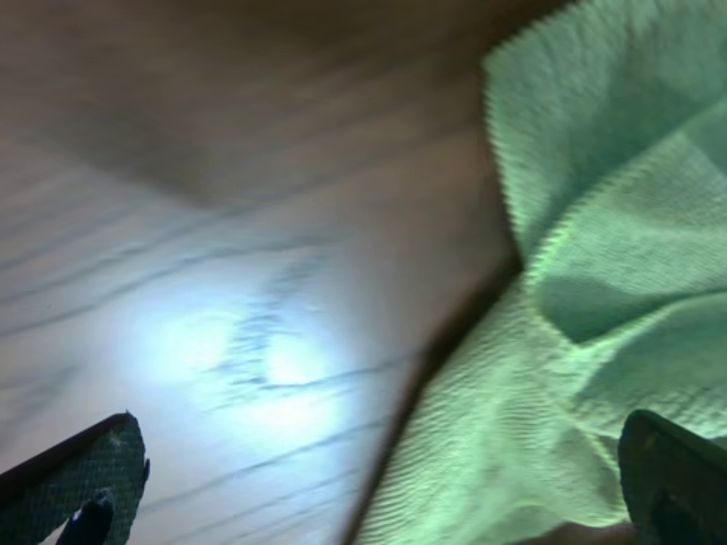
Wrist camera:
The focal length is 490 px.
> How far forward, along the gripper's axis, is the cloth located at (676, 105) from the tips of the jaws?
roughly 0.089 meters
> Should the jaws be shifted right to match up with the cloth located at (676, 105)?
yes
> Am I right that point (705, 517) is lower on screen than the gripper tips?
yes
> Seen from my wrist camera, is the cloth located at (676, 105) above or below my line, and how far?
0.055 meters up
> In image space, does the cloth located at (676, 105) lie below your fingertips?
no
